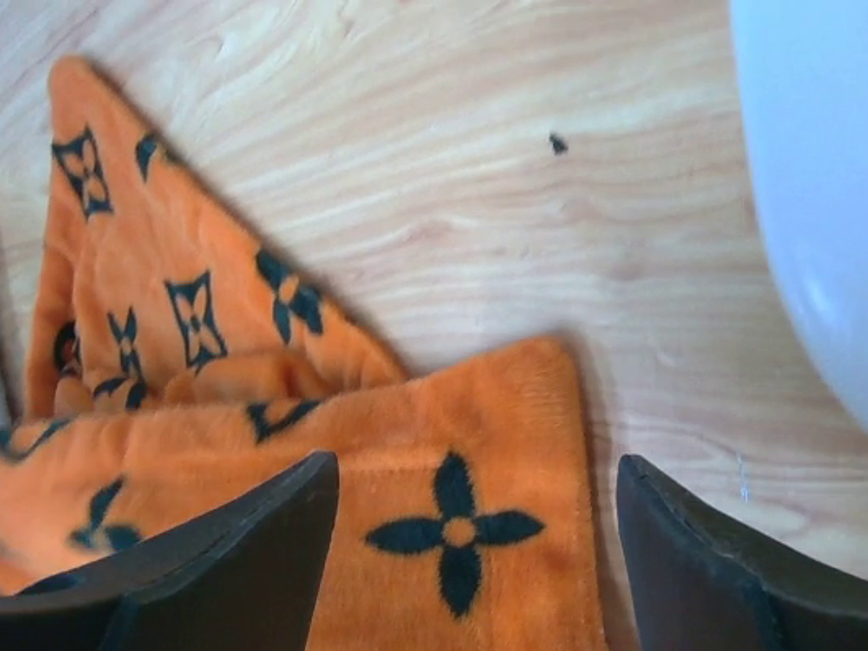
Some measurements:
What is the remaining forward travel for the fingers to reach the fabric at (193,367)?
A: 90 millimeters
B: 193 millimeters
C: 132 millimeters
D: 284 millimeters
C
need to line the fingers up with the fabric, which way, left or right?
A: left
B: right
A
